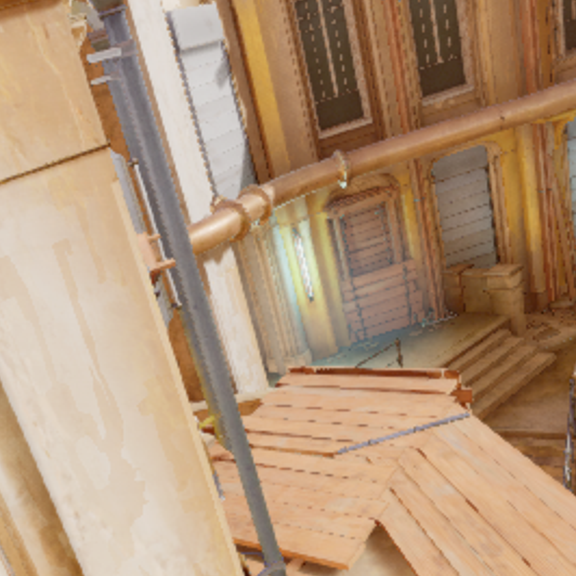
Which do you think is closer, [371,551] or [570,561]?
[570,561]

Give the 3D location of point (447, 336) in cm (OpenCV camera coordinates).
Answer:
(327, 116, 1565)

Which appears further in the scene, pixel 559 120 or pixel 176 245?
pixel 559 120

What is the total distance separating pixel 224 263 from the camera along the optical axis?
12.7 m

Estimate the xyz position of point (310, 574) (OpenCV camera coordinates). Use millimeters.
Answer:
(181, 2443, 5695)

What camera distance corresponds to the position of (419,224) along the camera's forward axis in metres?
16.0

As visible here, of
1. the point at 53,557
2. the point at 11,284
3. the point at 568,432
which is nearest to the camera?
the point at 11,284

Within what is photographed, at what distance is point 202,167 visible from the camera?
12.7 m

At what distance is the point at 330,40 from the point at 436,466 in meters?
10.8

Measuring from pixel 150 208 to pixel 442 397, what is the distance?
12.7ft

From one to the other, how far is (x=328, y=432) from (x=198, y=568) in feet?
11.8

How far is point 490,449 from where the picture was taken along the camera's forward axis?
683cm

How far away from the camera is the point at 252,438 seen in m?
7.98

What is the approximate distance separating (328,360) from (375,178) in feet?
13.1

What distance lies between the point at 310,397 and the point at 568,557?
3.89 meters

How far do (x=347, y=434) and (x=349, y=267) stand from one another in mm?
8745

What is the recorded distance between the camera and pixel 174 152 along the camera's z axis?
11811 millimetres

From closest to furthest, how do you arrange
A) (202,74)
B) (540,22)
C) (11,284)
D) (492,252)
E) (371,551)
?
(11,284) < (371,551) < (202,74) < (540,22) < (492,252)

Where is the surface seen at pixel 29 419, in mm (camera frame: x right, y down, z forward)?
(-1429, 722, 3581)

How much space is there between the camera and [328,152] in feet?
51.0

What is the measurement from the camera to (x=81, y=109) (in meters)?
3.60

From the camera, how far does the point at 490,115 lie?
1481 cm
